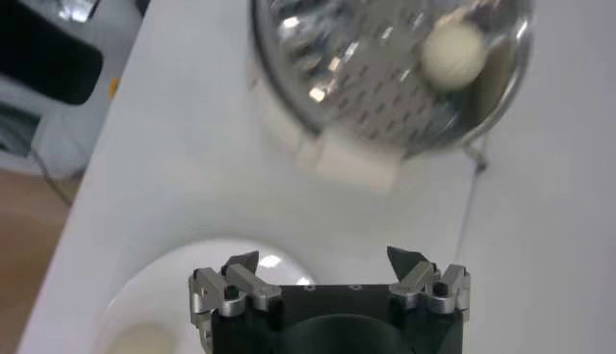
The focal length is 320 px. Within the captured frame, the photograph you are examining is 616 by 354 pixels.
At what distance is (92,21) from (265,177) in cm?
72.0

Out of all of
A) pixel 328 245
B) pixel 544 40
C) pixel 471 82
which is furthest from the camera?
pixel 544 40

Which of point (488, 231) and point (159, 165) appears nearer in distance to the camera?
point (159, 165)

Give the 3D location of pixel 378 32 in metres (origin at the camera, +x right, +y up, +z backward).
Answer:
(0.078, 0.173, -0.362)

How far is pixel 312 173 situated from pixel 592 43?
61.1cm

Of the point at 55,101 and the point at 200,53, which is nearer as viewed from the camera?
the point at 200,53

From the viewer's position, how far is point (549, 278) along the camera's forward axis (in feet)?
1.846

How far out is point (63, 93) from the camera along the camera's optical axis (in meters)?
0.791

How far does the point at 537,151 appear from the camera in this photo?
588mm

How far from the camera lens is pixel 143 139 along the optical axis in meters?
0.426

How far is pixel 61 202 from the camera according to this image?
1017 mm

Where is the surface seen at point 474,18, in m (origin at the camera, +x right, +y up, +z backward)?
(0.199, 0.199, -0.380)

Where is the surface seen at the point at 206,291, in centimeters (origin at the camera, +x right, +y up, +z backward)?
(-5.3, -5.6, -16.2)

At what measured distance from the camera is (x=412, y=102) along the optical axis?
0.382 m

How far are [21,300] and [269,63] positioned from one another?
4.012 feet

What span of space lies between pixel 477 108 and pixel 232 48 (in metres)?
0.344

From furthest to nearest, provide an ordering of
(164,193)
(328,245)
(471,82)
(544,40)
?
1. (544,40)
2. (328,245)
3. (164,193)
4. (471,82)

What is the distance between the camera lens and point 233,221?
458mm

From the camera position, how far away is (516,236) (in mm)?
566

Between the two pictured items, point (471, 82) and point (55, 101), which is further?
point (55, 101)

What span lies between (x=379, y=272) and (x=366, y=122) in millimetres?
280

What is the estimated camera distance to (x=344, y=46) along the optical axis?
35.4 cm

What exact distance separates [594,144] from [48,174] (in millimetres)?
1284
